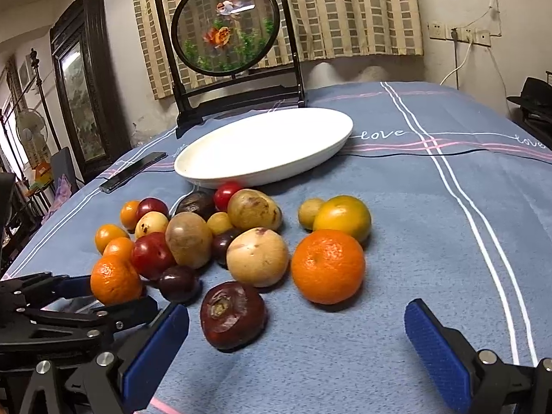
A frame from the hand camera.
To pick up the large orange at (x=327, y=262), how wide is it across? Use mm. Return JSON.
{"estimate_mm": 42}
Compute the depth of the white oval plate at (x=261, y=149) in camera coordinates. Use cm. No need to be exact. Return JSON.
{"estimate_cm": 38}
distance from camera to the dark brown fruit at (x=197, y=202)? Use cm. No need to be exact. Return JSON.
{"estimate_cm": 25}
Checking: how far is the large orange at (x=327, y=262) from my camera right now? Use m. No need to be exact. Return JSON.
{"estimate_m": 0.14}
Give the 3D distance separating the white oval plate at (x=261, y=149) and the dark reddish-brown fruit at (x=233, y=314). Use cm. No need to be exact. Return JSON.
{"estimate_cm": 29}
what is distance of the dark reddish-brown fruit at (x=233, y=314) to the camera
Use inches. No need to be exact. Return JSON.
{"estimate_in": 5}
